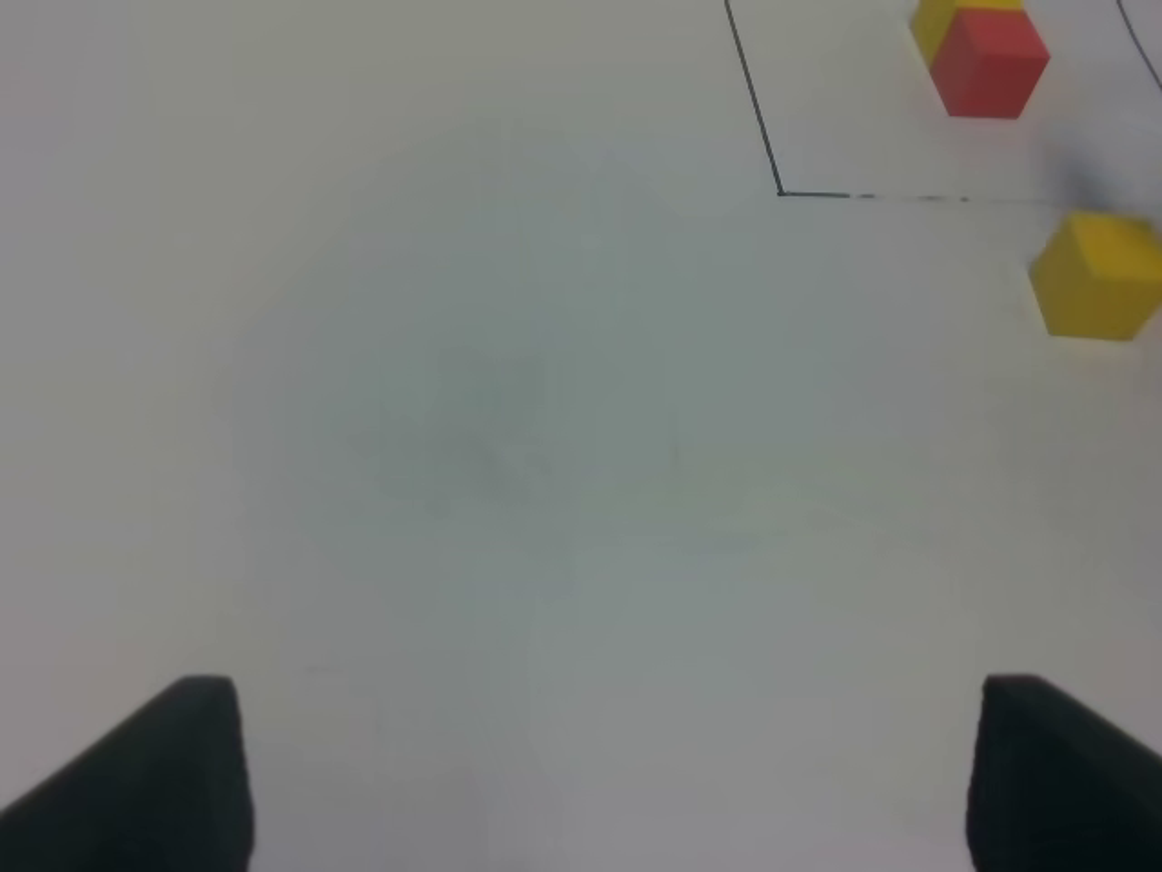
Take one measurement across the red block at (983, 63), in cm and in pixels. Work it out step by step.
Physical span ≈ 5.9 cm
Edge pixels: (934, 63), (1046, 63)
Span in pixels = 1046 − 934 = 112 px
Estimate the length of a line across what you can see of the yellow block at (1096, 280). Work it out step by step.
Physical span ≈ 5.5 cm
Edge pixels: (1096, 213), (1096, 336)
Span in pixels = 336 − 213 = 123 px
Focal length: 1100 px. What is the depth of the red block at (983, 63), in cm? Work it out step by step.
Distance = focal length × physical span ÷ span in pixels = 1100 × 5.9 ÷ 112 = 57.9 cm
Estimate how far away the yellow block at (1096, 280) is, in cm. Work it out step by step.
Distance = focal length × physical span ÷ span in pixels = 1100 × 5.5 ÷ 123 = 49.2 cm
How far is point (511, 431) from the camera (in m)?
0.433
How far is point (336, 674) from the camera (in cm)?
36.4
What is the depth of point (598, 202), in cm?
52.0
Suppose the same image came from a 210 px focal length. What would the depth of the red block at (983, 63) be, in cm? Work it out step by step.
Distance = focal length × physical span ÷ span in pixels = 210 × 5.9 ÷ 112 = 11.1 cm
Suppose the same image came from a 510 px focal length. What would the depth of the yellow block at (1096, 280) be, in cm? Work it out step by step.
Distance = focal length × physical span ÷ span in pixels = 510 × 5.5 ÷ 123 = 22.8 cm
